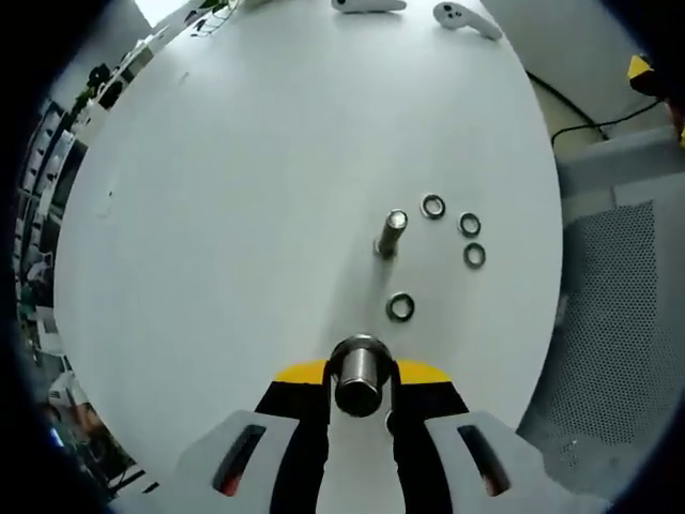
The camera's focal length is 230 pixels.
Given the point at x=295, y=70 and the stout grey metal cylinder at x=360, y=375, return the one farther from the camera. The point at x=295, y=70.
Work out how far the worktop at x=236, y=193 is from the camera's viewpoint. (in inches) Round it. 7 in.
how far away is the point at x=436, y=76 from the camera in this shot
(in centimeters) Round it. 18 cm.
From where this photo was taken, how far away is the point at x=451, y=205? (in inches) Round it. 6 in.
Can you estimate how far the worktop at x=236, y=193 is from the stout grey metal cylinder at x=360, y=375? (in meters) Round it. 0.17 m.
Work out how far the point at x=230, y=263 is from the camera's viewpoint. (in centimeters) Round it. 16 cm.
